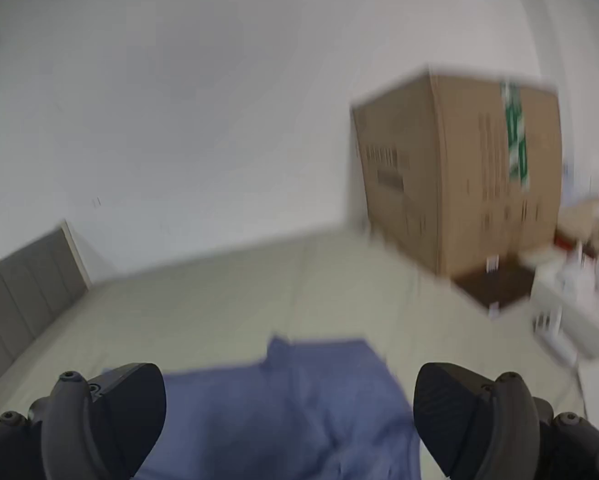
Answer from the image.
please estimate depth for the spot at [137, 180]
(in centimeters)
I'd say 101.0 cm.
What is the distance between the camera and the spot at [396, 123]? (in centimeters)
It's roughly 66.2 cm from the lens.
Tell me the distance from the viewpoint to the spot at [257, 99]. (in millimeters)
965 mm from the camera.
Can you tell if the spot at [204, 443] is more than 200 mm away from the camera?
yes
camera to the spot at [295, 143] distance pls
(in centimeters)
Roughly 104.3 cm.
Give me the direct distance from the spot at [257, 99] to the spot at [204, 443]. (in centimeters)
Close to 111.6 cm.
